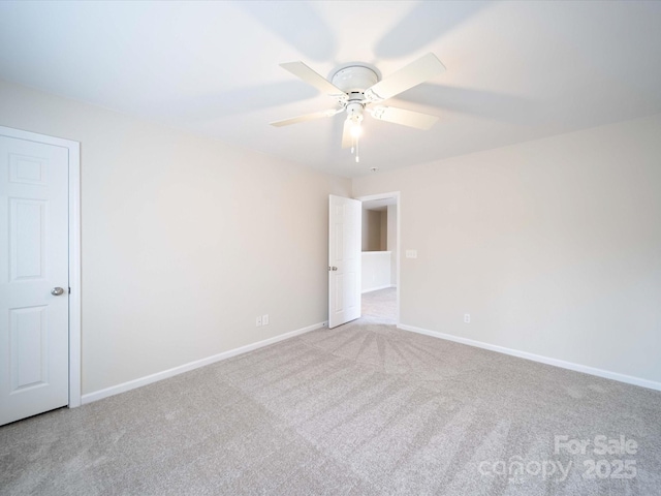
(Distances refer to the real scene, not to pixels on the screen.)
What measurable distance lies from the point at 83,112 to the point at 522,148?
4.41 meters

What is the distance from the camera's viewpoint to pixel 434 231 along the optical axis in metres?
3.81

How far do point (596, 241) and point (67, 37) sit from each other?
4533 millimetres

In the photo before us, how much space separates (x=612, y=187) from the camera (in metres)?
2.57

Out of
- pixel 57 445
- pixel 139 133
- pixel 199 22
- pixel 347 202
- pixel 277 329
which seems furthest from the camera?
pixel 347 202

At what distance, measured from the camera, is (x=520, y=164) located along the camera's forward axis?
309 centimetres

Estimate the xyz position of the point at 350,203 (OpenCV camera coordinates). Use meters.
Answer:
(0.35, -0.78, 4.51)

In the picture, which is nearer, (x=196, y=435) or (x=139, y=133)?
(x=196, y=435)

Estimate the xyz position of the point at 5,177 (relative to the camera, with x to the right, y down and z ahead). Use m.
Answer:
(-2.36, -0.51, 1.89)

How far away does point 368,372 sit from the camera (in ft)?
8.91

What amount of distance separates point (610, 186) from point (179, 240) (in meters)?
4.38

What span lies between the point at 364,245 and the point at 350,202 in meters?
4.29

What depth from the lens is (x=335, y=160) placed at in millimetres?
3648

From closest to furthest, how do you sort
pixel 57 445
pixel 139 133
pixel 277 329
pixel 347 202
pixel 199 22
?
pixel 199 22 < pixel 57 445 < pixel 139 133 < pixel 277 329 < pixel 347 202

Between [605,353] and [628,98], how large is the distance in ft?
7.75

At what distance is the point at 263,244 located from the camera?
11.2 feet

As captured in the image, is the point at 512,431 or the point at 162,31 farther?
the point at 512,431

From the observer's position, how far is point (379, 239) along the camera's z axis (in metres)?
9.38

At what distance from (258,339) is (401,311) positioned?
7.17ft

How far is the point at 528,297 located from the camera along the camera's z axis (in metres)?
3.06

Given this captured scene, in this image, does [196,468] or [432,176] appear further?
[432,176]

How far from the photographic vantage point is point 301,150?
3254 millimetres

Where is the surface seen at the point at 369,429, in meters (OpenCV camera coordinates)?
(0.28, 1.31, 1.88)
